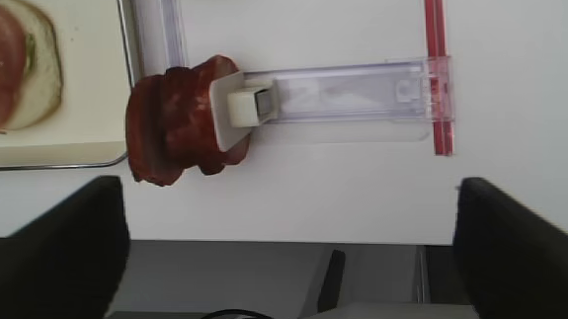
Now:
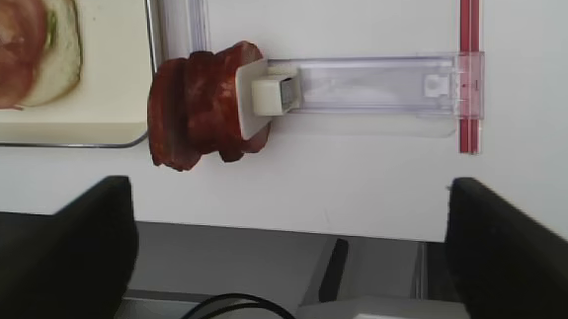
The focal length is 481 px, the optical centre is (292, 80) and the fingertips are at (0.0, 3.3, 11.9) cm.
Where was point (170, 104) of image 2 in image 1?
[148, 120]
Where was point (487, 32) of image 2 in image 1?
[453, 36]
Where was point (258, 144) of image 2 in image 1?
[237, 156]
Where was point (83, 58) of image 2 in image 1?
[63, 80]
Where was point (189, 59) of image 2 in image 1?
[165, 75]
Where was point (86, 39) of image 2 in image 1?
[65, 60]
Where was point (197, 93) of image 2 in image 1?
[173, 108]
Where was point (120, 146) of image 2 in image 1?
[103, 165]
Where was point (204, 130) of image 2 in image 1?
[183, 144]
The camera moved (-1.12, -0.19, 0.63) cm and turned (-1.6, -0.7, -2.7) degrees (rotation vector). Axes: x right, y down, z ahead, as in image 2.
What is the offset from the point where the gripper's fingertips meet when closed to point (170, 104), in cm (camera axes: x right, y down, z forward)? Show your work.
Match in image 1: (148, 120)
Lens distortion: small
With the camera's turn undone = (148, 120) rotated by (1.6, 0.7, 2.7) degrees = (153, 100)
Parallax in x = 153 - 170 = -17 px
Pixels from centre = 153 - 292 = -139 px
Depth = (focal length * move right - pixels from centre * move ahead) / parallax = (481 * (-1.12) - (-139) * 0.63) / (-17) = (-538.72 - (-87.57)) / (-17) = -451.15 / (-17) = 26.5 cm
Right of the camera = (x - centre x) * depth / focal length = (170 - 292) * 26.5 / 481 = -6.7 cm
Down from the camera = (y - centre y) * depth / focal length = (104 - 80) * 26.5 / 481 = 1.3 cm
Offset = (right, down, depth) - fingertips = (-6.7, 1.3, 26.5) - (0.0, 3.3, 11.9) = (-6.7, -2.0, 14.6) cm
Between the fingers? no
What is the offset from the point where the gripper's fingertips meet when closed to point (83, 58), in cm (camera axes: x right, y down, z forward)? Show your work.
Match in image 1: (63, 80)
Lens distortion: small
With the camera's turn undone = (63, 80) rotated by (1.6, 0.7, 2.7) degrees = (71, 56)
Parallax in x = 71 - 83 = -12 px
Pixels from centre = 71 - 292 = -221 px
Depth = (focal length * move right - pixels from centre * move ahead) / parallax = (481 * (-1.12) - (-221) * 0.63) / (-12) = (-538.72 - (-139.23)) / (-12) = -399.49 / (-12) = 33.3 cm
Right of the camera ≈ -14.3 cm
Down from the camera ≈ -1.5 cm
Offset = (right, down, depth) - fingertips = (-14.3, -1.5, 33.3) - (0.0, 3.3, 11.9) = (-14.3, -4.8, 21.4) cm
Between the fingers? no
